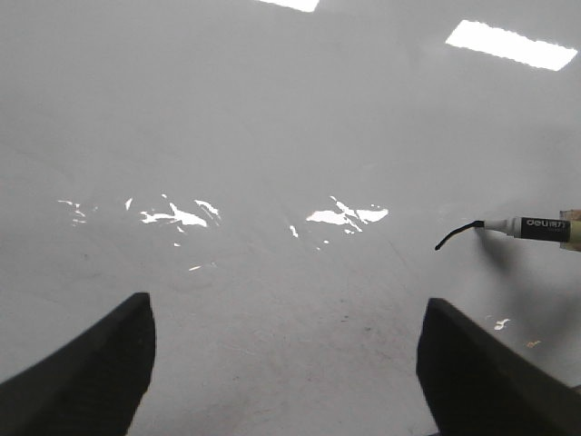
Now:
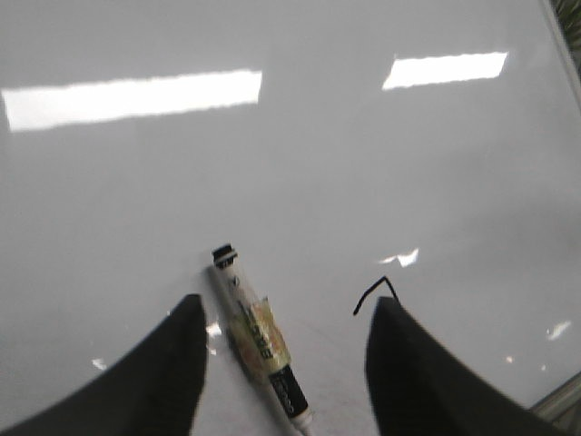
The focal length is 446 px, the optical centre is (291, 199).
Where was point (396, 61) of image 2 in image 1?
out of view
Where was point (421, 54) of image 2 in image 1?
out of view
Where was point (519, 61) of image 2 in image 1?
out of view
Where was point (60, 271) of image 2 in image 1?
[167, 85]
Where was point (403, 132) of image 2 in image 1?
[550, 71]
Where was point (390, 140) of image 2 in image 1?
[535, 75]
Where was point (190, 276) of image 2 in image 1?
[295, 146]
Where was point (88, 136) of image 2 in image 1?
out of view
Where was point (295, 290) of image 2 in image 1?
[390, 201]
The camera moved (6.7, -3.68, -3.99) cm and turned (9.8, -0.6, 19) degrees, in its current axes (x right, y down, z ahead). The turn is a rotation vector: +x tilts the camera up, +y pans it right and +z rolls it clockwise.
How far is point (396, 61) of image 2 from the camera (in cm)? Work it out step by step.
Match in image 1: out of view, so can't triangulate
Depth ≈ 41.0 cm
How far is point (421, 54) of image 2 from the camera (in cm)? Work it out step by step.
Match in image 1: out of view, so can't triangulate
Depth ≈ 42.6 cm
